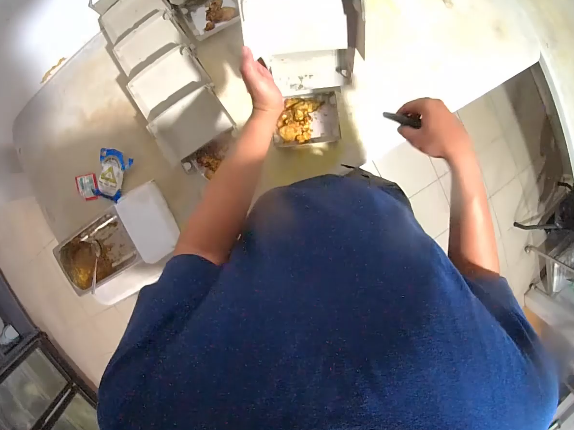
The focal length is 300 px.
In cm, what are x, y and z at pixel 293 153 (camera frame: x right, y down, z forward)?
(1.6, -15.3, 72.7)

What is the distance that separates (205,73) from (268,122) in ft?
1.027

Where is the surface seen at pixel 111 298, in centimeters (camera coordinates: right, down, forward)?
(-53.7, 26.7, 77.8)

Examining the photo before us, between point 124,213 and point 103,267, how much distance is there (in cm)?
25.9

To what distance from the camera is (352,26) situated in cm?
38.7

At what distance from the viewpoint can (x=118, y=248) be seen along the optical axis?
2.501 ft

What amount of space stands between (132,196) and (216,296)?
0.463 m

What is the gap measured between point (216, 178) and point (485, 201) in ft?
1.340

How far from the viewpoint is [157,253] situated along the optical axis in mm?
671

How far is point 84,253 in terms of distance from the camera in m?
0.745

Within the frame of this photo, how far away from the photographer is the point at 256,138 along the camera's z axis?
1.443 feet

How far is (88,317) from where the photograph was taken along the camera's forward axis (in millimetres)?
1553

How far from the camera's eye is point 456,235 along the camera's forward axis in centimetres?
39.1

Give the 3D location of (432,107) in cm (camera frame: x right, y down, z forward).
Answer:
(21.3, -15.2, 37.4)

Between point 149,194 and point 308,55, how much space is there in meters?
0.477

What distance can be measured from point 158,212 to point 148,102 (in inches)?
10.94

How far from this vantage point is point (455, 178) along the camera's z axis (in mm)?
378

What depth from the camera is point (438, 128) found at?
14.46 inches
